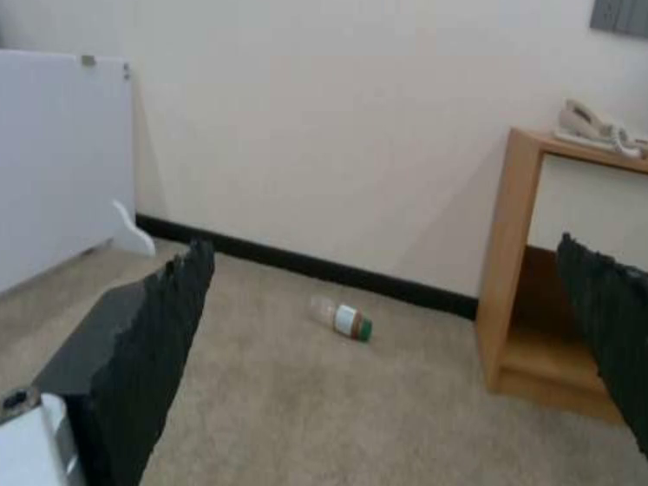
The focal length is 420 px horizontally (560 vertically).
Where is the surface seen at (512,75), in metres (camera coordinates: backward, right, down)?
(-1.061, 0.489, -0.325)

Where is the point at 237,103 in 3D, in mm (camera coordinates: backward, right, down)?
(-1250, -248, -304)

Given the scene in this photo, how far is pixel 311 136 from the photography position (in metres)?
1.222

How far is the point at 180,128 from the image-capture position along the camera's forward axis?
131.0cm

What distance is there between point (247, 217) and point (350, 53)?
485 millimetres

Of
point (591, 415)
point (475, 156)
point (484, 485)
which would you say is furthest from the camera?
point (475, 156)

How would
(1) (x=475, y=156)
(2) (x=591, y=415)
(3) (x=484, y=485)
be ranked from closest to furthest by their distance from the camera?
1. (3) (x=484, y=485)
2. (2) (x=591, y=415)
3. (1) (x=475, y=156)

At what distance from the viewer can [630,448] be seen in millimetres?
833

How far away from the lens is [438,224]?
119.8 centimetres

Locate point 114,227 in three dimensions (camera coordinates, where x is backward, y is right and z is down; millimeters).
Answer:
(-1307, -626, -34)

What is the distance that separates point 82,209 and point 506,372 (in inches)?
44.80

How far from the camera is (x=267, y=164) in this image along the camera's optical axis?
127.4 cm

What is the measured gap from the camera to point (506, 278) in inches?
36.13

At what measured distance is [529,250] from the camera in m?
1.046

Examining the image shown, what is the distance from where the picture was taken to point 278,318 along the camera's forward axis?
3.580 ft

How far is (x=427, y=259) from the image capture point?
4.041ft

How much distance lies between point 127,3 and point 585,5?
1228 millimetres

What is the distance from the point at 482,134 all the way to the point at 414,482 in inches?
28.32

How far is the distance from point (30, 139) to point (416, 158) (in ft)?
3.091

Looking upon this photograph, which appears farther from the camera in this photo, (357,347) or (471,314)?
(471,314)

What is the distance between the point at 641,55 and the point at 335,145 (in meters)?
0.794

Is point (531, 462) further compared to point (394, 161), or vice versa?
point (394, 161)

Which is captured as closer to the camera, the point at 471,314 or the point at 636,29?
the point at 636,29
